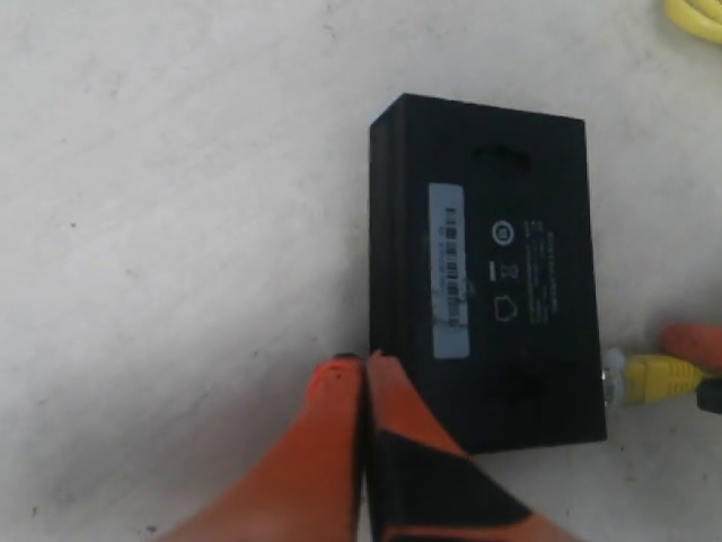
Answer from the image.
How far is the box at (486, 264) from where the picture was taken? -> about 128 mm
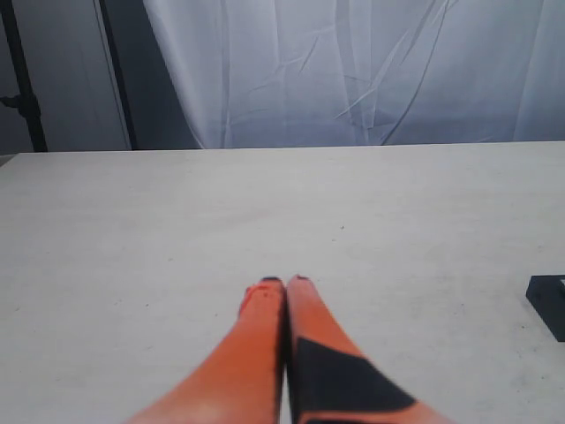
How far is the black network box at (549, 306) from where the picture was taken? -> about 364 mm
